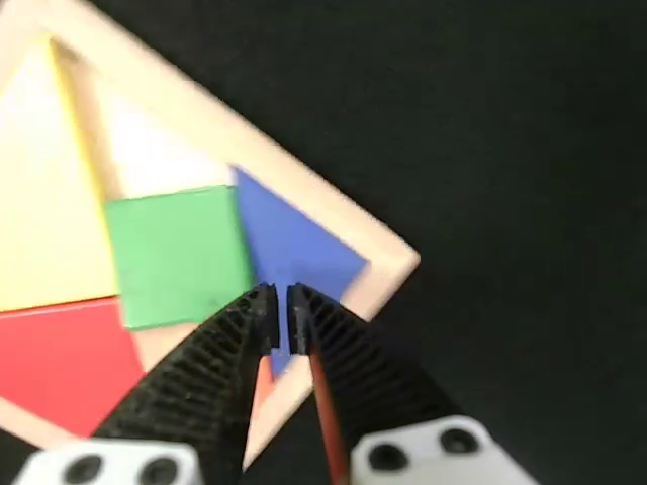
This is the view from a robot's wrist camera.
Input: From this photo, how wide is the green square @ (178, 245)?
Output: 4 centimeters.
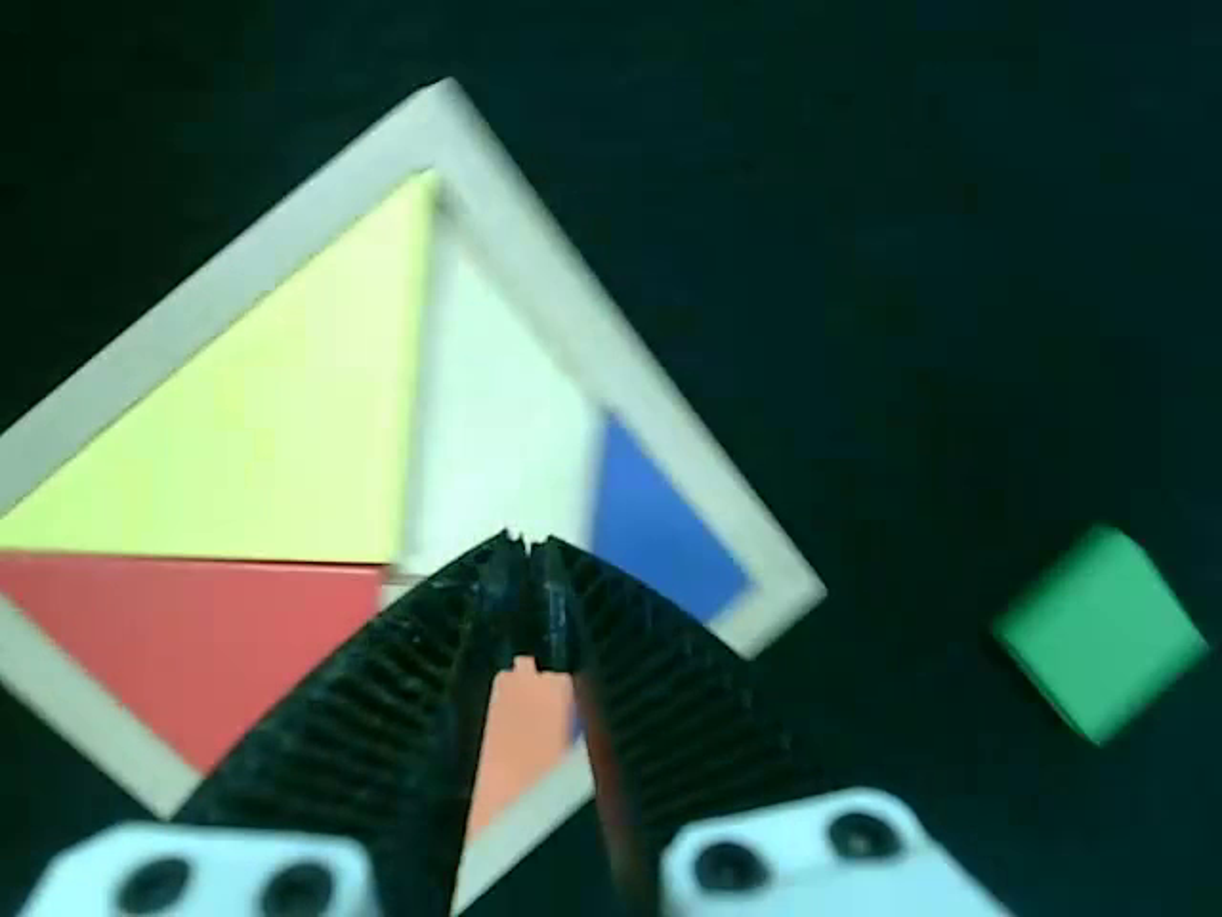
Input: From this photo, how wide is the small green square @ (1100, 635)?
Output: 4 centimeters.
